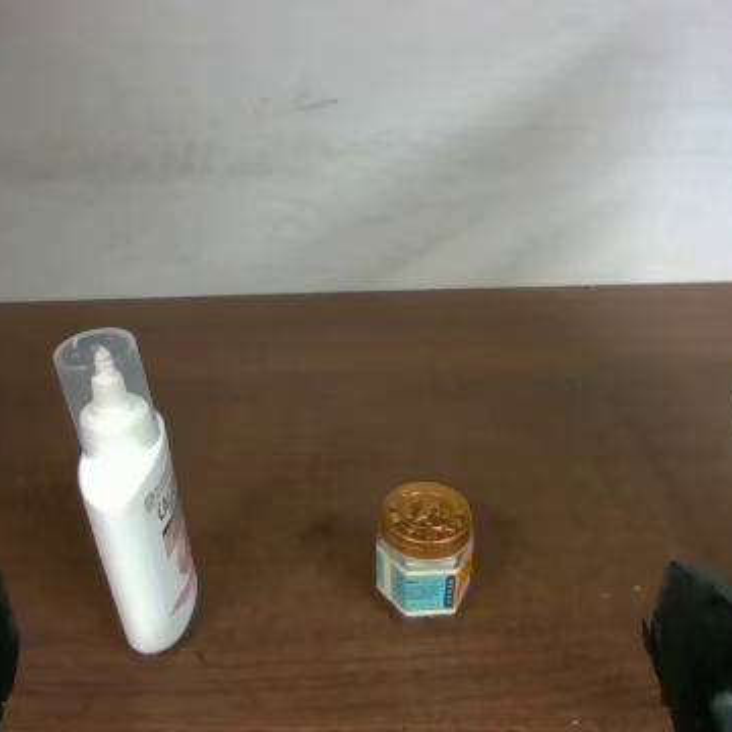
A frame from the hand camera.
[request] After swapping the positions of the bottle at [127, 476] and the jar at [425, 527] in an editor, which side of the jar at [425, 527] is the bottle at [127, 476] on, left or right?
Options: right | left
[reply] right
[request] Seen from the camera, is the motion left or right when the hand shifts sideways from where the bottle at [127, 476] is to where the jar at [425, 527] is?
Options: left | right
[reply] right
